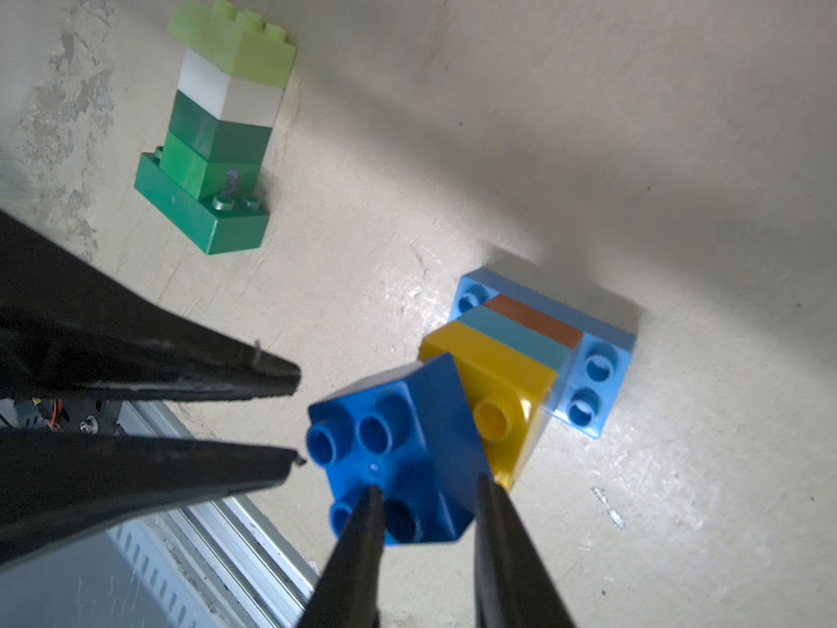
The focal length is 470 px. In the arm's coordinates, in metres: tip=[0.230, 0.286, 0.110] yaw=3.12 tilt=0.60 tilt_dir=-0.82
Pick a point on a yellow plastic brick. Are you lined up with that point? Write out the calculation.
Yellow plastic brick: pixel (495, 377)
Spot straight below the gripper: (435, 522)
Error right in the picture ≈ 0.006 m
Error up in the picture ≈ 0.023 m
Picture right, in the arm's axes = (cos(yaw), sin(yaw)) = (cos(3.12), sin(3.12)) = (-1.000, 0.022)
Picture up, in the arm's axes = (-sin(yaw), cos(yaw)) = (-0.022, -1.000)
Move = error right · picture right + error up · picture up = 0.006 · (-1.000, 0.022) + 0.023 · (-0.022, -1.000) = (-0.007, -0.023) m
Goal = tip + move = (0.230, 0.286) + (-0.007, -0.023) = (0.223, 0.263) m
Length of the move = √((-0.007)² + (-0.023)²) = 0.024 m
Lined up (within 0.02 m)? 0.024 ≥ 0.02, so no
